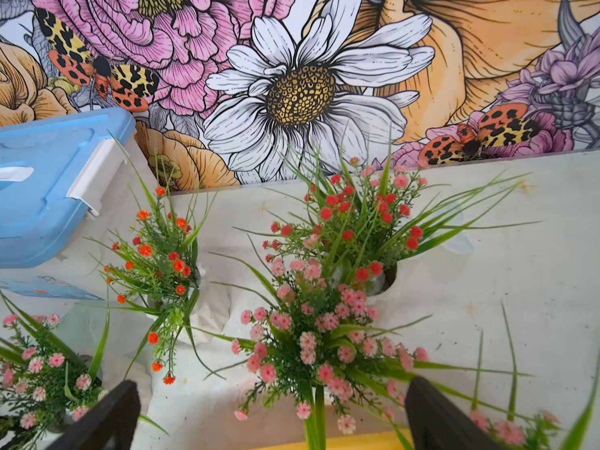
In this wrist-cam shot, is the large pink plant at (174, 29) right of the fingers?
No

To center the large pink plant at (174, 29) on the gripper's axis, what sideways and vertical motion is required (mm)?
121 to the left; 149 up

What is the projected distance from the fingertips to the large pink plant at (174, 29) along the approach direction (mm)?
346

